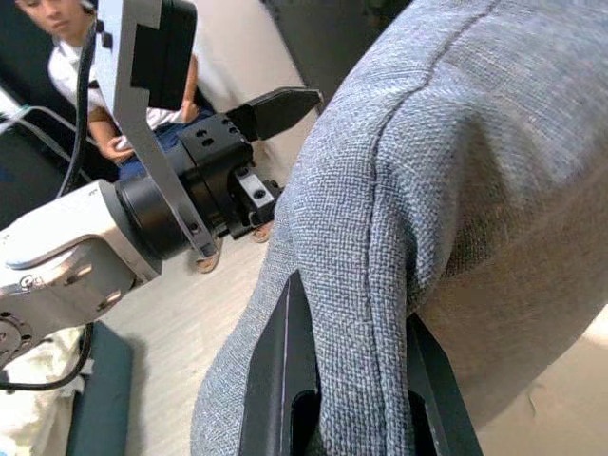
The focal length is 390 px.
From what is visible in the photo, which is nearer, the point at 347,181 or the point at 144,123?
the point at 347,181

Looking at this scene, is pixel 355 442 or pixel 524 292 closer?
pixel 355 442

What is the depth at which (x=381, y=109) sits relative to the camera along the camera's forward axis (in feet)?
0.256

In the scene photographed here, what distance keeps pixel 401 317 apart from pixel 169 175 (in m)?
0.129

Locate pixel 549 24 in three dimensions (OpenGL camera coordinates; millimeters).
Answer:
(65, 53, -101)

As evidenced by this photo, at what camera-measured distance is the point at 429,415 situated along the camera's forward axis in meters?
0.062

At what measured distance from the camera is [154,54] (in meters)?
0.134

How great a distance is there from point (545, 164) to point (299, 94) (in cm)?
16.4

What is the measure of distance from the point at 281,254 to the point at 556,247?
0.078m

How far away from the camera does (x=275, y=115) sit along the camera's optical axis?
22.7cm

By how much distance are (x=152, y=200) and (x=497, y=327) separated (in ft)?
0.510

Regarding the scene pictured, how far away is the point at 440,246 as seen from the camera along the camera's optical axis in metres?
0.072

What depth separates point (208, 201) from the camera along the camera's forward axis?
0.194 m

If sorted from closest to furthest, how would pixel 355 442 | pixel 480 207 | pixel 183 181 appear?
1. pixel 355 442
2. pixel 480 207
3. pixel 183 181

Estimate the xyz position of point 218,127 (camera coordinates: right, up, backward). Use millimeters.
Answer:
(-45, 50, -202)

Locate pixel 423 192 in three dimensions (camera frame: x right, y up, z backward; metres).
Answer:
(0.021, 0.006, -0.069)

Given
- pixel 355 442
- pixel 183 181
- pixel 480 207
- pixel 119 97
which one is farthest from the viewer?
pixel 183 181

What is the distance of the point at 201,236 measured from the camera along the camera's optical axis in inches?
7.47

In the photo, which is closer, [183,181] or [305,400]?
[305,400]

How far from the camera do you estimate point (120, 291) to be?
0.199 meters

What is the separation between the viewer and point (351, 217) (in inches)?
2.75

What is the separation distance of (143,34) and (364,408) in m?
0.130

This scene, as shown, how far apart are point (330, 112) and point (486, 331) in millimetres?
78
